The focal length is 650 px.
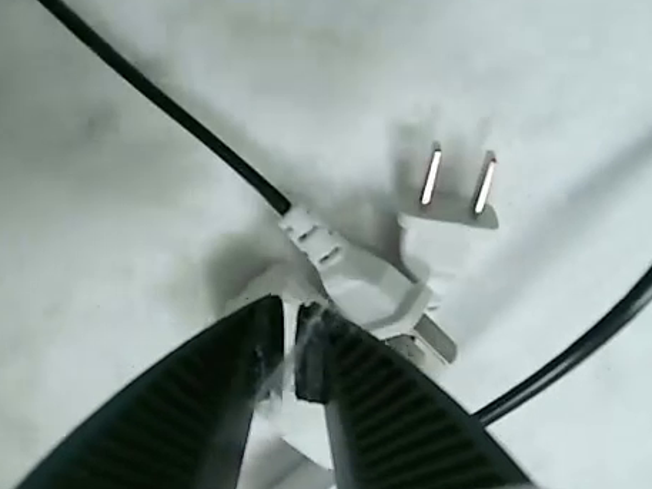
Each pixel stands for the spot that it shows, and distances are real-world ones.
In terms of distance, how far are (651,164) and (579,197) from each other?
18 mm

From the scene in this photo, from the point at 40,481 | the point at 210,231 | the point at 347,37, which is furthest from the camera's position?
the point at 210,231

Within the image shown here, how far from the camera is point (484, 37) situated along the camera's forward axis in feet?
0.488

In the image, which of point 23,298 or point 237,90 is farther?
point 23,298

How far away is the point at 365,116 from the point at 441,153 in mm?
21

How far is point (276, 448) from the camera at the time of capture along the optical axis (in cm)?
20.0

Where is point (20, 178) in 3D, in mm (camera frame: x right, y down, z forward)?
(-76, -16, 159)

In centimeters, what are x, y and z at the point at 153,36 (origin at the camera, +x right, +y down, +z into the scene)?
(-3.9, -4.7, 14.5)

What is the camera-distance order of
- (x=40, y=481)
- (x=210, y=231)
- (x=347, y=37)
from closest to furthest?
1. (x=40, y=481)
2. (x=347, y=37)
3. (x=210, y=231)

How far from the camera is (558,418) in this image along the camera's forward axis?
201mm

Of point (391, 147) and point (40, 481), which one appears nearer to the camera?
point (40, 481)

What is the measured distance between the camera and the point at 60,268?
0.171 meters

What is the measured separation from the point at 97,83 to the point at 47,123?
0.053ft

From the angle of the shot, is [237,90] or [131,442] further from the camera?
[237,90]

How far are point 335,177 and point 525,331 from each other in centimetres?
7.2

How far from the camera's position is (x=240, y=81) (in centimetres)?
15.1

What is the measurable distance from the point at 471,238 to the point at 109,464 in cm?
9.8

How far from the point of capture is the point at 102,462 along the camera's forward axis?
8.7cm

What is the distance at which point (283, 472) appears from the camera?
19.9cm

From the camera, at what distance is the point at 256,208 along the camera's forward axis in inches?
6.53

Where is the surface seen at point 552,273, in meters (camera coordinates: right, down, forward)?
(0.061, 0.008, 0.177)

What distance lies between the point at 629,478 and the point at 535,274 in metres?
0.085

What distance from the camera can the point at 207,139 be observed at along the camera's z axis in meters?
0.155
